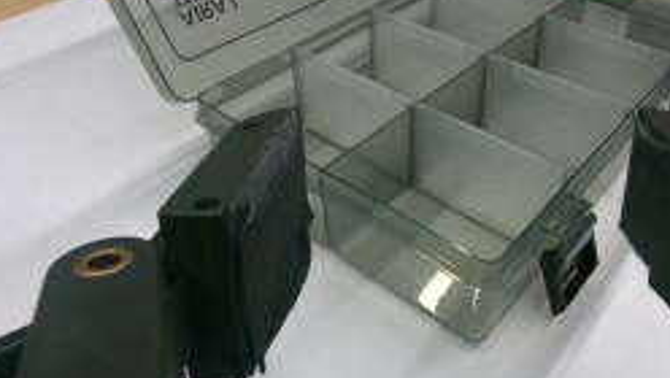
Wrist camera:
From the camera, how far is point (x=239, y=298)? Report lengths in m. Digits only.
0.080
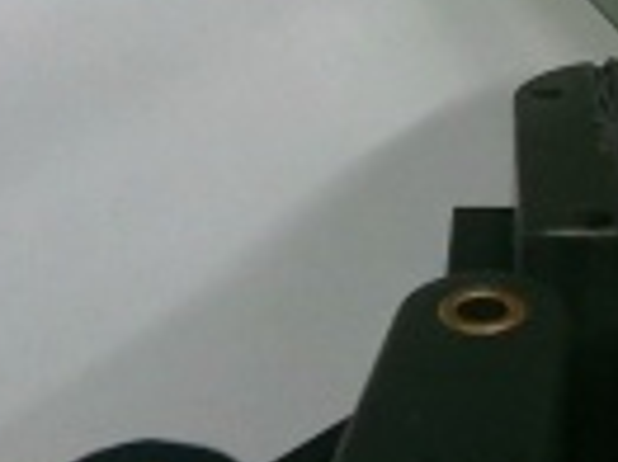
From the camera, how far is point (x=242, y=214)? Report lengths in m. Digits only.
0.108
